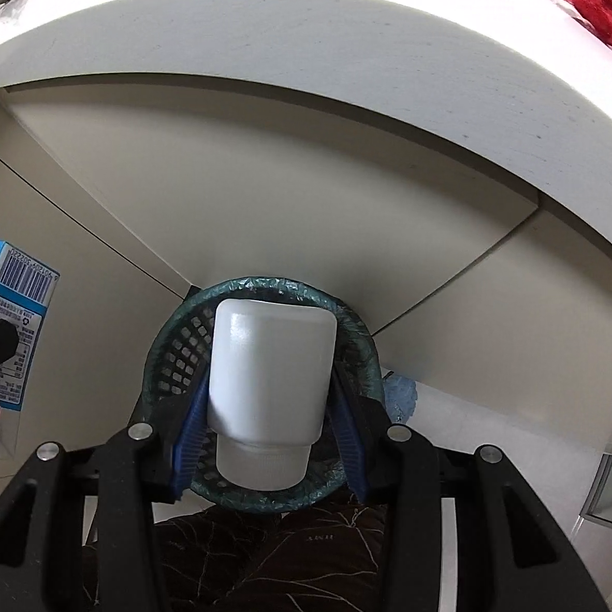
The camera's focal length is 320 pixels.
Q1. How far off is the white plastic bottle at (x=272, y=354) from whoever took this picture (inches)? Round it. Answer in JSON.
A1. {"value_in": 4}

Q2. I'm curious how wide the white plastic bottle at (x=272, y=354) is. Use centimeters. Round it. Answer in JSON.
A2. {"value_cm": 4}

